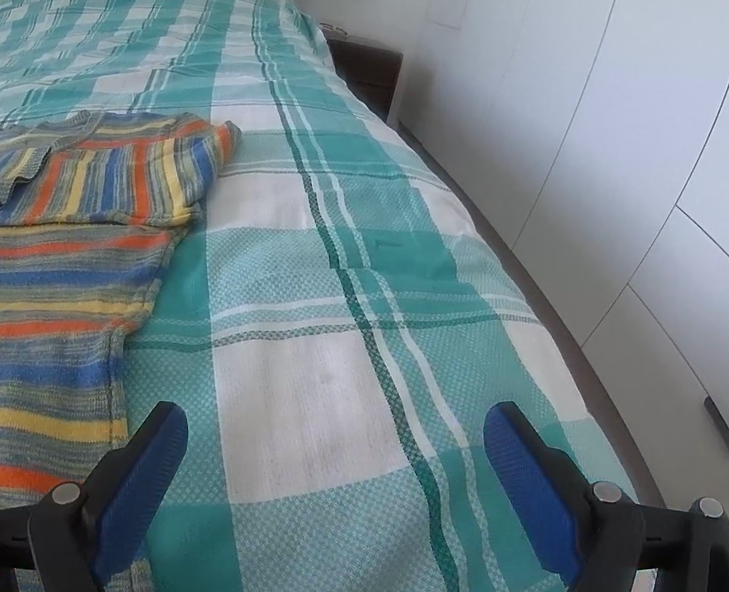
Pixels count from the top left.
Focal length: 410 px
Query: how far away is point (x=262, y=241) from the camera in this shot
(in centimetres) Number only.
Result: 24.9
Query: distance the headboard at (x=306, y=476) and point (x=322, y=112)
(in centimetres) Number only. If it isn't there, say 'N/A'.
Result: N/A
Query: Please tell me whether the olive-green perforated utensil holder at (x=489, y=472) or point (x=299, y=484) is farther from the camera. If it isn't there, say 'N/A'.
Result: N/A
